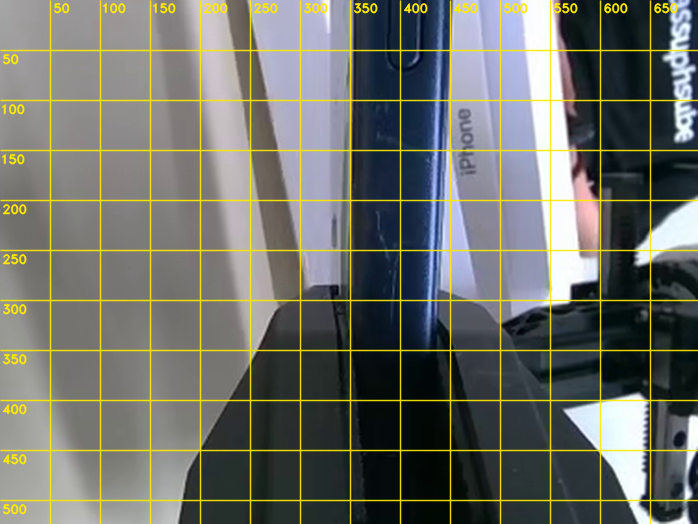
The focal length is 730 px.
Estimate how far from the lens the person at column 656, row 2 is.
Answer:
39.2 inches
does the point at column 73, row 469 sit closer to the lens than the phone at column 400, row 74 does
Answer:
Nope
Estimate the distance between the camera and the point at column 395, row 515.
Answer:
3.1 inches
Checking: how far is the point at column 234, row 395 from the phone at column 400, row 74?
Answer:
1.4 inches
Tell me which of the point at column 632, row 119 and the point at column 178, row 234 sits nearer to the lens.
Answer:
The point at column 178, row 234
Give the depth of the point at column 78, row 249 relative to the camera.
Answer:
5.5 inches
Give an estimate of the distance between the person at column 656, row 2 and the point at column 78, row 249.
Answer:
40.8 inches
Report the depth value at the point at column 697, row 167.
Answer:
42.2 inches
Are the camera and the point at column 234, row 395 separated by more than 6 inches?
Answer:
Nope
